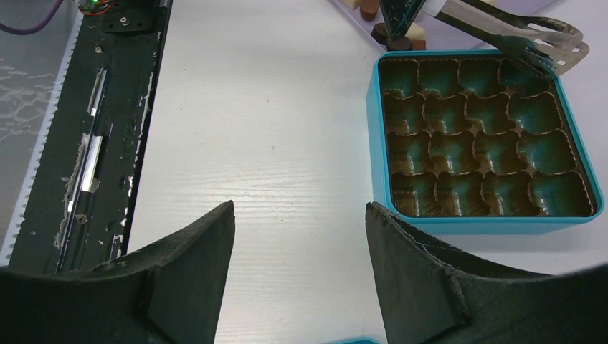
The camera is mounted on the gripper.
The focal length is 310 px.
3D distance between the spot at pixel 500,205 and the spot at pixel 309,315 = 8.5 in
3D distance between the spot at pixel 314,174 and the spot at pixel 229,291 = 5.8 in
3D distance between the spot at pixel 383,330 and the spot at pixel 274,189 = 6.8 in
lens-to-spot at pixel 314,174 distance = 13.4 in
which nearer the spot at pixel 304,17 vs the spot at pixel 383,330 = the spot at pixel 383,330
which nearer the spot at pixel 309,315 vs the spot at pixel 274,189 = the spot at pixel 309,315
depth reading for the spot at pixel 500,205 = 12.1 in
